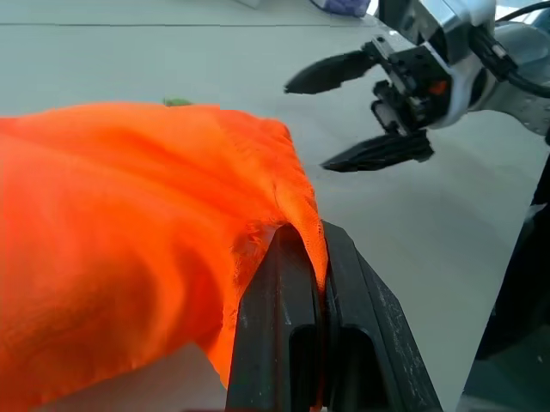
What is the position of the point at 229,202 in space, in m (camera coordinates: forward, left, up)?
(0.101, 0.013, 0.002)

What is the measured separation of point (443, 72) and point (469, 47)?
2.0 centimetres

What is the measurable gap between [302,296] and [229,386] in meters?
0.020

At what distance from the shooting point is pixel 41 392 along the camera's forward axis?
105 mm

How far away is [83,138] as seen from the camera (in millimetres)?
129

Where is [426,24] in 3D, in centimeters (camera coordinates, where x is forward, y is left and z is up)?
(22.0, -10.2, 12.1)

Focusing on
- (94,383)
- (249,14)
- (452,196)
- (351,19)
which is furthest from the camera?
(351,19)

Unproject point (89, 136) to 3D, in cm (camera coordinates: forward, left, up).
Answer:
(12.9, 7.0, 2.7)

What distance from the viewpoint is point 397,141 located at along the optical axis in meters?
0.244

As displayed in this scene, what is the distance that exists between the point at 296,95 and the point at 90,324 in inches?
10.97

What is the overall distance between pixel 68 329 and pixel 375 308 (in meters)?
0.094

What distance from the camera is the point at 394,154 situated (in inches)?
9.67

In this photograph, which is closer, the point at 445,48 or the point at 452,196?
the point at 445,48

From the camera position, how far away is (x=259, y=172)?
9.1 centimetres

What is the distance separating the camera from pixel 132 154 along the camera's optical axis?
122mm

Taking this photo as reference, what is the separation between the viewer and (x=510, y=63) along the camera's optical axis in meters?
0.199

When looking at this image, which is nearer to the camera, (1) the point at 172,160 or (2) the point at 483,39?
(1) the point at 172,160

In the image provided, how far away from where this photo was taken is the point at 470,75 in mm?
232

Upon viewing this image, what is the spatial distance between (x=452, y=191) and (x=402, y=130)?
12.0cm

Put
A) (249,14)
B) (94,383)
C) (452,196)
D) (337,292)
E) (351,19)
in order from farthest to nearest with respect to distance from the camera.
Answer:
1. (351,19)
2. (249,14)
3. (452,196)
4. (94,383)
5. (337,292)

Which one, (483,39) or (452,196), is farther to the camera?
(452,196)

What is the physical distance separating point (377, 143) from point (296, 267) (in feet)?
0.648

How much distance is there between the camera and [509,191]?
0.375 metres
